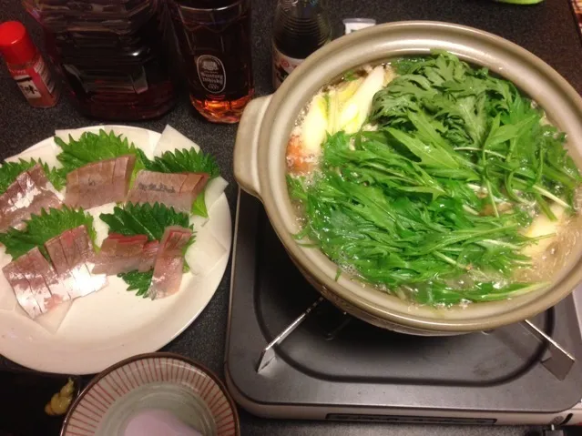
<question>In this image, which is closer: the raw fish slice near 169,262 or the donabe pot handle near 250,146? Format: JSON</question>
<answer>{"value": "donabe pot handle"}</answer>
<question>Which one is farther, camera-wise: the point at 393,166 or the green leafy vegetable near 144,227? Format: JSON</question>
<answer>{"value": "green leafy vegetable near 144,227"}</answer>
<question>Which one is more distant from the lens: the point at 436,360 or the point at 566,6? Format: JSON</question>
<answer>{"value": "point at 566,6"}</answer>
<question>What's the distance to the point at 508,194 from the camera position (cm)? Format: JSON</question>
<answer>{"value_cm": 61.8}</answer>
